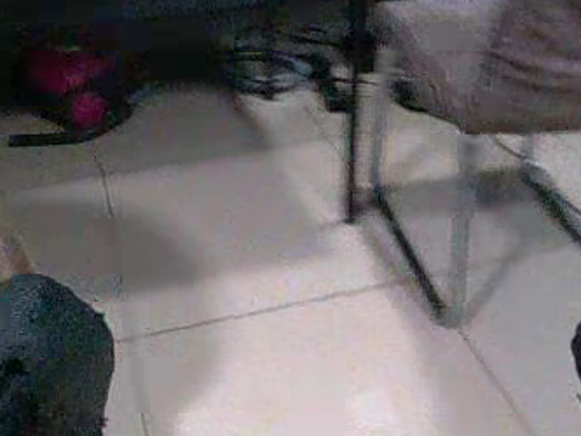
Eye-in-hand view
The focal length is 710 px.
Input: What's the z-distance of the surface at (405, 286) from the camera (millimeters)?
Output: 1294 millimeters
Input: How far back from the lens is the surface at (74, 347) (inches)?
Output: 3.3 inches
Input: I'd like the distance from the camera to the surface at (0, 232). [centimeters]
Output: 72.5 centimeters
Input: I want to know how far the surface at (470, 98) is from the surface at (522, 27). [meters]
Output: 0.133 meters
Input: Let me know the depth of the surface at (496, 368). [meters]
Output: 1.130 meters
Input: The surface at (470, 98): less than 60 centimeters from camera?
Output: no
